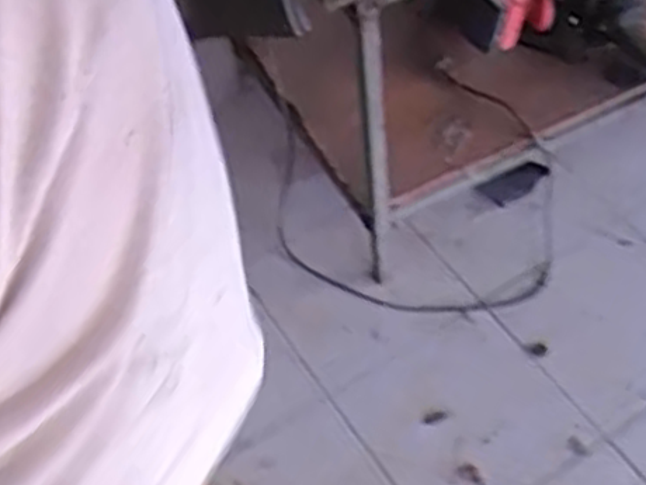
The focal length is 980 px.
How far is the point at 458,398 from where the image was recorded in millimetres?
1468

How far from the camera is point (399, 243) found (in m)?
1.637

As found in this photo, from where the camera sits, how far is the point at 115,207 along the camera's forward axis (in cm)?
21.5

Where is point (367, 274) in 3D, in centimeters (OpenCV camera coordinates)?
(7.5, 5.4, 164.7)

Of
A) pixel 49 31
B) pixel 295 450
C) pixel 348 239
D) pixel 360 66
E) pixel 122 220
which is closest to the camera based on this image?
pixel 49 31

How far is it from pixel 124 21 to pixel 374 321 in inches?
55.26

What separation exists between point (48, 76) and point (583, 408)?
1.373m

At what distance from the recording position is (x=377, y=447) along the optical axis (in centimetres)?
145.8

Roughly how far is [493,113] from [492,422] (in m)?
0.511

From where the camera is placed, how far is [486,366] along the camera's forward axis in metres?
1.502

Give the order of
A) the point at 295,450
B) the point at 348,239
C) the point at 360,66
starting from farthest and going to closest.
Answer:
the point at 348,239
the point at 295,450
the point at 360,66

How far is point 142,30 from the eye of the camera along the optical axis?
20.3cm

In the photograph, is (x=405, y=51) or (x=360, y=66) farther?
(x=405, y=51)

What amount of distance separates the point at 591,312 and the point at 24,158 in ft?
4.762

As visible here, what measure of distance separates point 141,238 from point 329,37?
118.7cm

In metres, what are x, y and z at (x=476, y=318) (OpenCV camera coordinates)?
(0.245, 0.121, 1.555)

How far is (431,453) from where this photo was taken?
1437mm

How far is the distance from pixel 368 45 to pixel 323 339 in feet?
1.725

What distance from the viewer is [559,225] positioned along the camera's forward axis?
1.638 meters

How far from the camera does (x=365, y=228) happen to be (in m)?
1.587

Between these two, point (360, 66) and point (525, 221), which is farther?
point (525, 221)

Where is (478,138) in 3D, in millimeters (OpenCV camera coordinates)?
(260, -174, 1633)

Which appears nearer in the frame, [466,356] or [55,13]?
[55,13]
